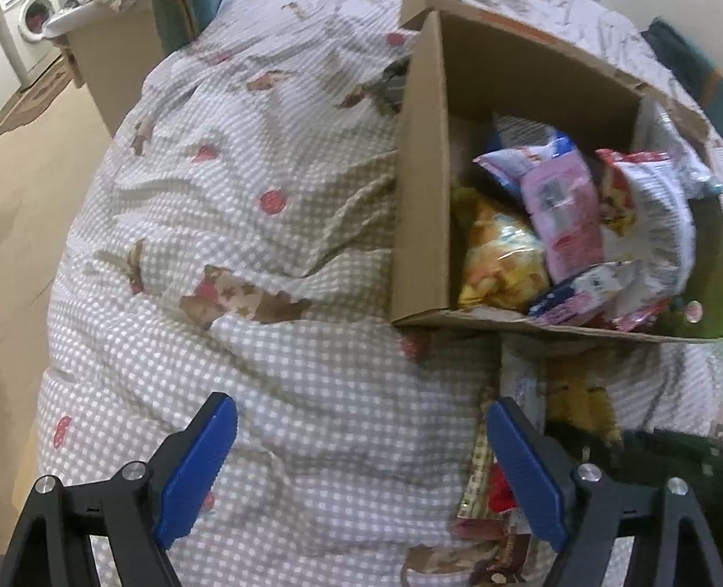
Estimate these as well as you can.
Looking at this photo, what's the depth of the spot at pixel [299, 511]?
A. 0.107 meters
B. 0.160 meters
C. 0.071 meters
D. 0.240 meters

B. 0.160 meters

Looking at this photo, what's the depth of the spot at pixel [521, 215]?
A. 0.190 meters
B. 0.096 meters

A. 0.190 meters

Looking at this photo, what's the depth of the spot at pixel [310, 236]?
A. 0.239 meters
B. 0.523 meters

A. 0.239 meters

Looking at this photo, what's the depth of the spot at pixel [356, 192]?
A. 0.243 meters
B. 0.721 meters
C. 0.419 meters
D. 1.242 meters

A. 0.243 meters

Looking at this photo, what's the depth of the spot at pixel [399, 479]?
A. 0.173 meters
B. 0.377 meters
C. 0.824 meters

A. 0.173 meters

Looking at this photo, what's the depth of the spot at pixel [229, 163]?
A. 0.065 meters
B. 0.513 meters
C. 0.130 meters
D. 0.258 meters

D. 0.258 meters

